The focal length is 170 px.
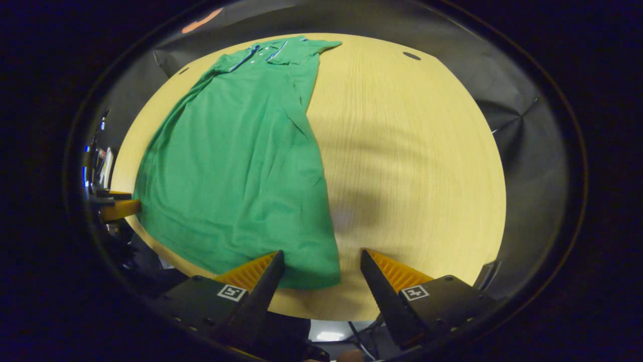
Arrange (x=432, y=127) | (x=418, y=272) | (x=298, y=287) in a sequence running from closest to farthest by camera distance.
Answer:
1. (x=418, y=272)
2. (x=298, y=287)
3. (x=432, y=127)

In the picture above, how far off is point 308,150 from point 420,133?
140 millimetres

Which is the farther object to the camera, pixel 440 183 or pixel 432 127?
pixel 432 127

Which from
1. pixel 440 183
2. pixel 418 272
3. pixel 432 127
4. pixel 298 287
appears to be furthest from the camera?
pixel 432 127

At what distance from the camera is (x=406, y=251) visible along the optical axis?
0.130 metres

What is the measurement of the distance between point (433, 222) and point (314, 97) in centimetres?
22.0

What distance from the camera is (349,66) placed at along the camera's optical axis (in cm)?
20.6

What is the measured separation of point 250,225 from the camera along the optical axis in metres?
0.135

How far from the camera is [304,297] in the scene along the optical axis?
123 mm

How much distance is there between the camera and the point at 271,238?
133 mm

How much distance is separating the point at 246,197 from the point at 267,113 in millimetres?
114

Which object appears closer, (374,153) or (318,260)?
(318,260)

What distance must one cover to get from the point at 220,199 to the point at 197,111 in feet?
0.595

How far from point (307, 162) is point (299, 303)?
0.536 feet

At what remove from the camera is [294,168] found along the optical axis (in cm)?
14.8

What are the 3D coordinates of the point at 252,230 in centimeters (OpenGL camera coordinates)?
(-6.4, -4.7, -13.4)

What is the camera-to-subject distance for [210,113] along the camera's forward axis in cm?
17.0

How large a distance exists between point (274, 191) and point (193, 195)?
102 millimetres

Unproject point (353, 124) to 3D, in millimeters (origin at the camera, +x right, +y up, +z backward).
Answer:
(35, 77, -166)

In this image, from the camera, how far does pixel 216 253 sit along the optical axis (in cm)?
12.8

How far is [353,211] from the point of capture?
142 millimetres

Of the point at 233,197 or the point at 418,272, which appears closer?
the point at 418,272

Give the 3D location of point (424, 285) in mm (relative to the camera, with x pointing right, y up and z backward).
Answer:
(61, -68, -63)
